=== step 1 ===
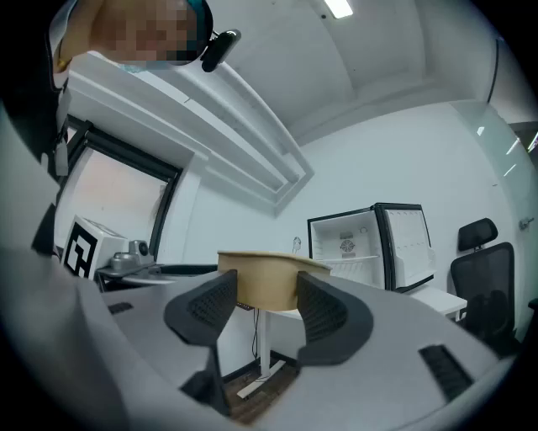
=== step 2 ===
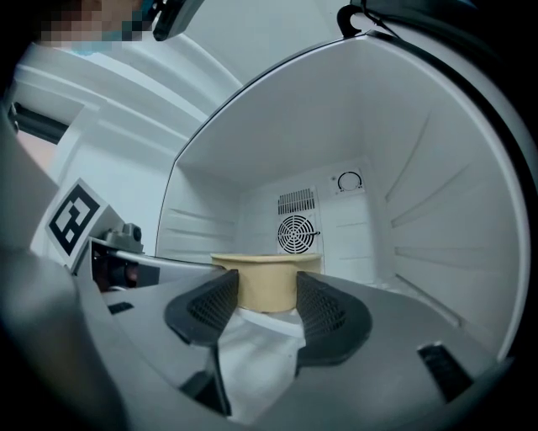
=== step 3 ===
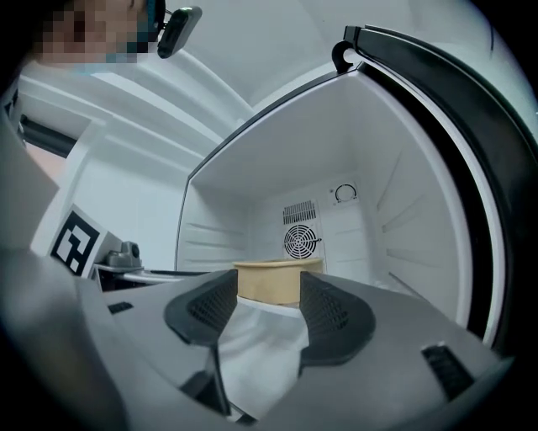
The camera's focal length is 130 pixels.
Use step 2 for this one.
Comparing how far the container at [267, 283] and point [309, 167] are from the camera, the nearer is the container at [267, 283].
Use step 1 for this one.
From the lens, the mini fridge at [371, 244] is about 0.681m away.
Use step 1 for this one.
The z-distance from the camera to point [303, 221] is 1.207m.
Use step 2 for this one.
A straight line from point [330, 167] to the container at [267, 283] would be 0.249m long.
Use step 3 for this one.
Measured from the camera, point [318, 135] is 0.175m away.
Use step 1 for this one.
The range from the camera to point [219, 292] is 0.083m.
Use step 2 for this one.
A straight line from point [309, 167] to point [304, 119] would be 0.116m long.
